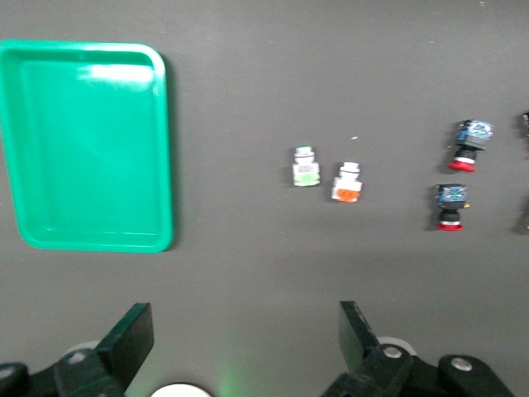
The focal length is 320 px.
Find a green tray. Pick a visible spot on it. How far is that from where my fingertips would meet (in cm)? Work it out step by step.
Where the fingertips would meet: pixel (246, 323), depth ≈ 16.4 cm
Green tray: pixel (83, 105), depth ≈ 51.7 cm
Forward = object depth - fingertip depth = 51.7 - 16.4 = 35.3 cm
Right of the fingertips ≈ -28.8 cm
Down from the fingertips ≈ -21.9 cm
Distance = sqrt(forward^2 + right^2 + down^2) = sqrt(35.3^2 + (-28.8)^2 + (-21.9)^2) = 50.5 cm
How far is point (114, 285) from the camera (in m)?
0.60
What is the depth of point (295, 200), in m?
0.55
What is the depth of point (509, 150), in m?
0.52
